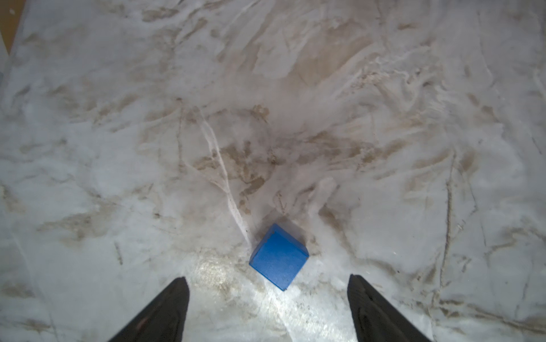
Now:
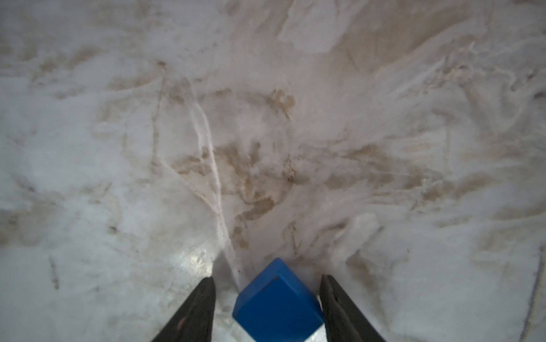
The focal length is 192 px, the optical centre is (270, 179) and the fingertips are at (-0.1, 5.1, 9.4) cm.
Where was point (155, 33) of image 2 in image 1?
[173, 80]
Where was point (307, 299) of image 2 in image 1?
[296, 243]
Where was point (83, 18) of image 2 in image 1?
[124, 78]
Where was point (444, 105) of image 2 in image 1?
[366, 99]
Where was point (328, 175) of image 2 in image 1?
[298, 155]
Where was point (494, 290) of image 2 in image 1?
[422, 217]
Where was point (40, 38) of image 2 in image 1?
[97, 95]
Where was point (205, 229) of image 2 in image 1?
[220, 205]
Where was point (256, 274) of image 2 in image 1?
[258, 231]
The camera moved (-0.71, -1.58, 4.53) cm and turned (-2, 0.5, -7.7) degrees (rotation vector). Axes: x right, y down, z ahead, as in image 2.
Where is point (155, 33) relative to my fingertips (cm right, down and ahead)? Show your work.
In image 1: (173, 80)
Lens distortion: small
Without the rotation = (173, 80) rotated by (2, -0.5, 7.7) degrees = (184, 58)
Parallax in x = 184 - 155 = 29 px
Pixels from centre = 184 - 270 = -86 px
Depth = (focal length * move right - pixels from centre * move ahead) / parallax = (192 * (-0.71) - (-86) * 4.53) / 29 = (-136.32 - (-389.58)) / 29 = 253.26 / 29 = 8.7 cm
Right of the camera: about -5.2 cm
Down from the camera: about -6.2 cm
From the fingertips = (right, down, depth) - fingertips = (-5.2, -6.2, 8.7) - (-0.1, 5.1, 9.4) = (-5.1, -11.3, -0.7) cm
Between the fingers? no
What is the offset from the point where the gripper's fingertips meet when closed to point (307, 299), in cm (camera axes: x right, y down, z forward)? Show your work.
In image 1: (296, 243)
Lens distortion: small
Without the rotation = (296, 243) rotated by (2, -0.5, 7.7) degrees = (286, 238)
Parallax in y = 238 - 299 = -61 px
Pixels from centre = 238 - 179 = 59 px
Depth = (focal length * move down - pixels from centre * move ahead) / parallax = (192 * (-1.58) - 59 * 4.53) / (-61) = (-303.36 - 267.27) / (-61) = -570.63 / (-61) = 9.4 cm
Right of the camera: about 1.8 cm
Down from the camera: about 5.4 cm
From the fingertips = (right, down, depth) - fingertips = (1.8, 5.4, 9.4) - (-0.1, 5.1, 9.4) = (1.9, 0.3, 0.0) cm
Between the fingers? yes
